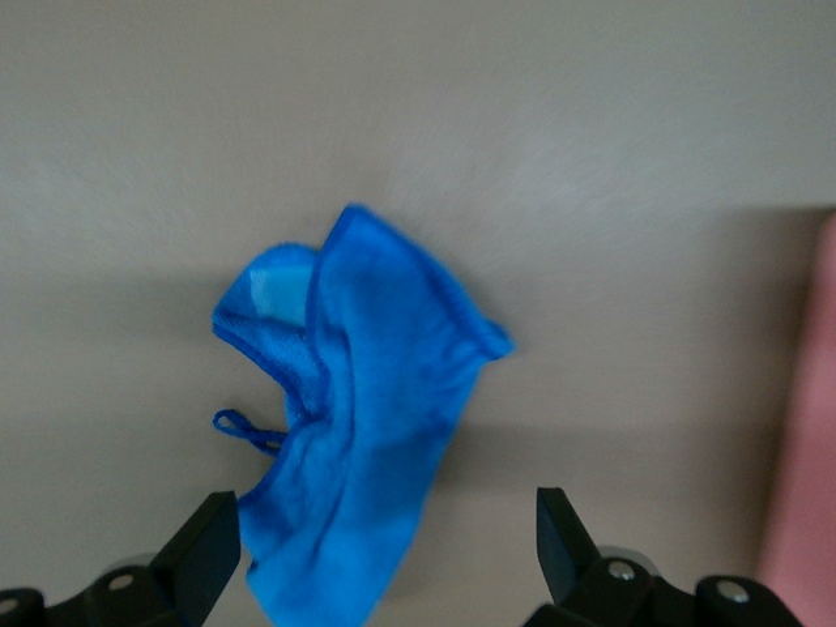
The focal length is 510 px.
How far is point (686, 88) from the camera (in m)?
0.21
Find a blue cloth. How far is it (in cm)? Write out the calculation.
Location: (372, 340)
Edge pixels: (249, 549), (408, 240)
Apparent span = √((408 − 249)² + (549 − 240)²) = 348 px
Actual span ≈ 15.1 cm
Distance from the camera = focal length × actual span / apparent span = 510 × 15.1 / 348 = 22.1 cm
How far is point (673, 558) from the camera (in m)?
0.24
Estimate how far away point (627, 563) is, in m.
0.10
